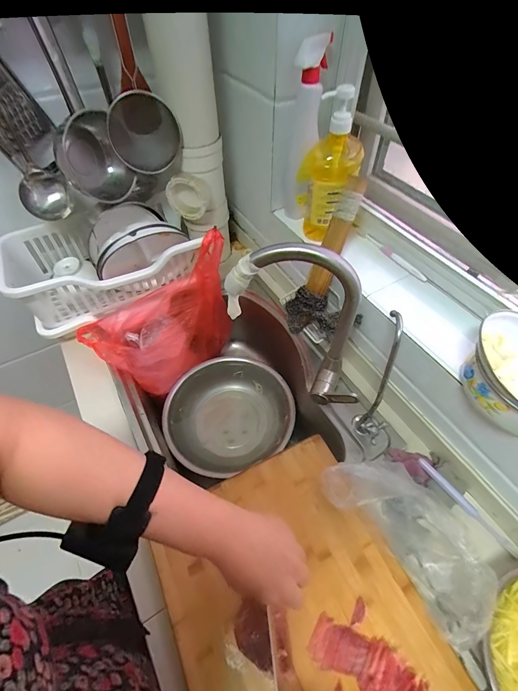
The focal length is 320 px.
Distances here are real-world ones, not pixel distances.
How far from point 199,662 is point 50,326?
666mm

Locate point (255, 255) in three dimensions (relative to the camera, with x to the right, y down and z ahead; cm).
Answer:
(-0.5, -12.1, 43.2)

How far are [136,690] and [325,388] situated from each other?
0.459m

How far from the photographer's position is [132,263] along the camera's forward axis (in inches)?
26.82

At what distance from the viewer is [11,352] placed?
1001 mm

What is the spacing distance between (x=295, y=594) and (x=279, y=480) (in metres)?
0.205

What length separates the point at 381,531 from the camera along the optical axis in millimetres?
504

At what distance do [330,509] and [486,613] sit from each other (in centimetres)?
21.5

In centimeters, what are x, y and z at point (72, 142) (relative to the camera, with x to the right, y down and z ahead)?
(-35.9, -39.2, 62.4)

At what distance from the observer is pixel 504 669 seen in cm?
38.8

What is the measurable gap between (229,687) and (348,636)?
161mm

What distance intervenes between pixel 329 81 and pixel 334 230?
27.9 cm

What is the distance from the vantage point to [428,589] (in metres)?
0.482

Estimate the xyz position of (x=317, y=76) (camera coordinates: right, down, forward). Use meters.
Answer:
(0.101, -0.463, 0.556)

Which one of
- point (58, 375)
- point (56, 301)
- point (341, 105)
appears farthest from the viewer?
point (58, 375)

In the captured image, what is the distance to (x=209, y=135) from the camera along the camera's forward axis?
681 mm

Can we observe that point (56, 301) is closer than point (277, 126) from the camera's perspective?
No

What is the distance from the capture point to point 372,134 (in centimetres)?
67.1

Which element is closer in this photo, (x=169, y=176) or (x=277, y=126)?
(x=277, y=126)

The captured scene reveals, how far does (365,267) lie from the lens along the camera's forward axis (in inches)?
26.52

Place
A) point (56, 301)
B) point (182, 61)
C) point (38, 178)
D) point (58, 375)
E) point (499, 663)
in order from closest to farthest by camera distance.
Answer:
point (499, 663), point (182, 61), point (38, 178), point (56, 301), point (58, 375)

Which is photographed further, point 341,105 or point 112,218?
point 112,218

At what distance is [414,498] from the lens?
19.29 inches
